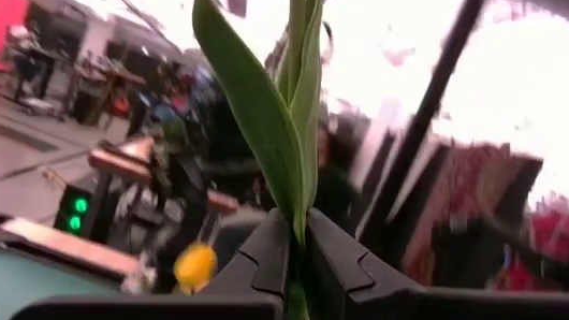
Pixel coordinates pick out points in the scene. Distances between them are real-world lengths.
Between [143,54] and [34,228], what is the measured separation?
4.811 metres

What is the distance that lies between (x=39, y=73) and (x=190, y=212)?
211.49 inches

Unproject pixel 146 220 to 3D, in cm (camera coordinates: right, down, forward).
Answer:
(-105.5, 46.3, 258.4)

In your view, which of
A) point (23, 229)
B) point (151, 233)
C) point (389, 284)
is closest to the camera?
point (389, 284)

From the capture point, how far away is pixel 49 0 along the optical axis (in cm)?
459.6

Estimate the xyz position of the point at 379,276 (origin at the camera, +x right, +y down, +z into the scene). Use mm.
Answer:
(17, 22, 65)

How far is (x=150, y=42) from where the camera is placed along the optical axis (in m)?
5.016

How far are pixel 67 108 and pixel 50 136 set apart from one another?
3.310ft

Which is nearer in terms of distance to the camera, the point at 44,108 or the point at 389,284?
the point at 389,284

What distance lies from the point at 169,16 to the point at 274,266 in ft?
18.438

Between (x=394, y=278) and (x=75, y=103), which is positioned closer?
(x=394, y=278)

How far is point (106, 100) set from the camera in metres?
5.048

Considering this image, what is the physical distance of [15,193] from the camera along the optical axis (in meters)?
2.567

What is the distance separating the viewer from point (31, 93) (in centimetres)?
475.7

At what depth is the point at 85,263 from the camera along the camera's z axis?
29.00 inches

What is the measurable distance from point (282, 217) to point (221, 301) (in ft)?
0.203

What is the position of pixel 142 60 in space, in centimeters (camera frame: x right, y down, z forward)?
(-211.1, -147.1, 504.1)

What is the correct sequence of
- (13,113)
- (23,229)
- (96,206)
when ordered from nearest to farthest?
1. (23,229)
2. (96,206)
3. (13,113)

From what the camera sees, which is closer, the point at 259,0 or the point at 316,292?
the point at 316,292

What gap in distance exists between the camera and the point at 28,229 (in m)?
0.773

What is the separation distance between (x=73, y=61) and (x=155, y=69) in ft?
3.718

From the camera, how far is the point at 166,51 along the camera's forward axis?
5.091 meters

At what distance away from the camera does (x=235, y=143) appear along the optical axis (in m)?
0.393
